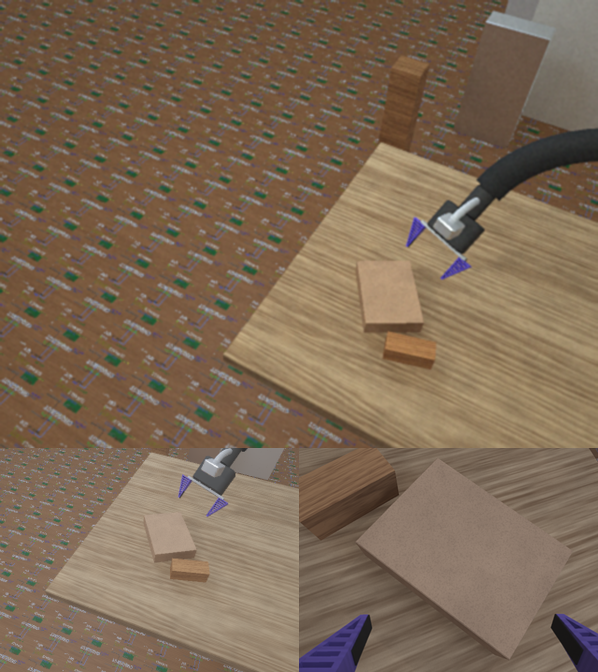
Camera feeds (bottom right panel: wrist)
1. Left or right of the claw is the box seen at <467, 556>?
right
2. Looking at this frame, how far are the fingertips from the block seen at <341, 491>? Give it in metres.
about 0.155 metres
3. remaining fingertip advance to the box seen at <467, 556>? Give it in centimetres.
about 8.3 centimetres
